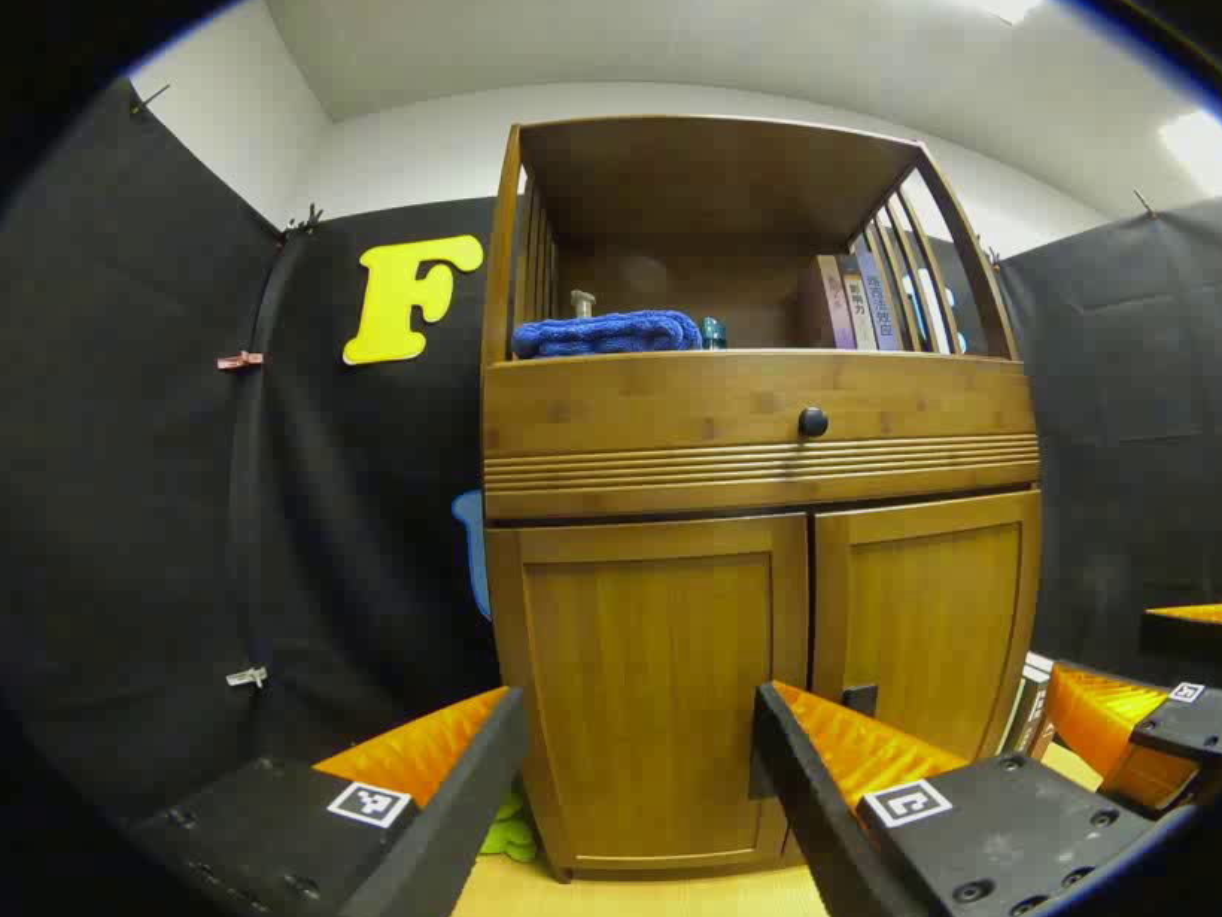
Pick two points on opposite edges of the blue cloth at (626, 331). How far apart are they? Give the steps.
True span: about 19.0 cm
Edge pixels: (512, 338), (698, 328)
Span in the image = sqrt((698 - 512)^2 + (338 - 328)^2) = 186 px
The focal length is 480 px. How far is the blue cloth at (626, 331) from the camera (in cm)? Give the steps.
Distance = focal length * true span / span in the image = 480 * 19.0 / 186 = 49.0 cm
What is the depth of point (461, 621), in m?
0.789
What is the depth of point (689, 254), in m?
0.822
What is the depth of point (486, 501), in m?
0.393
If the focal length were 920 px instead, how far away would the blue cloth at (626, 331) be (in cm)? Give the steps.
Distance = focal length * true span / span in the image = 920 * 19.0 / 186 = 94.0 cm
